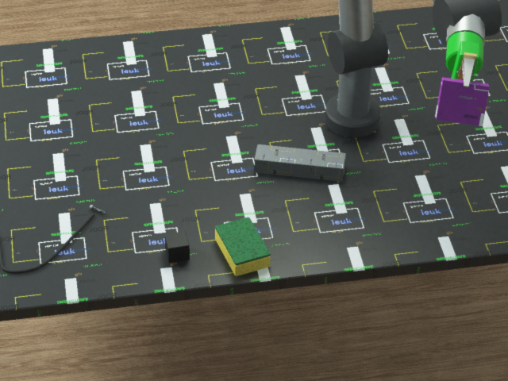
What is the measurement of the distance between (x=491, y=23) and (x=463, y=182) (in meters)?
0.412

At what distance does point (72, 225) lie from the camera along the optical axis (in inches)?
108.65

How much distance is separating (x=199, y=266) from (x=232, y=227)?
9.8cm

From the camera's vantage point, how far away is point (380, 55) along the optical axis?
284.6 cm

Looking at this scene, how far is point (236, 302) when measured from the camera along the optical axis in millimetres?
3462

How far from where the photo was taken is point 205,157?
2910 mm

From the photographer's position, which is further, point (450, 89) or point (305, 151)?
point (305, 151)

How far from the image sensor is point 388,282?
351.4 cm

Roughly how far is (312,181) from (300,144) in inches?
4.57

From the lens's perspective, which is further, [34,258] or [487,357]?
[487,357]

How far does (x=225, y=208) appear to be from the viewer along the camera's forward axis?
9.186ft

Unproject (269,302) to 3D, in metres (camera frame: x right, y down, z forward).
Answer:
(0.038, 0.270, 3.463)

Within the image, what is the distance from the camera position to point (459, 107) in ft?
8.024

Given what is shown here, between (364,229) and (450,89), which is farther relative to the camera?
(364,229)

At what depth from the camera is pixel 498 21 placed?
2.567 meters

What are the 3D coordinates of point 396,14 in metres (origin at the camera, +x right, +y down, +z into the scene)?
(0.327, -0.404, 3.282)

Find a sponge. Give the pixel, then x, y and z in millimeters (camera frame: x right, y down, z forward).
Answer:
[242,246], at (-22, 105, 2672)

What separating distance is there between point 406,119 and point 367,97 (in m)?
0.126
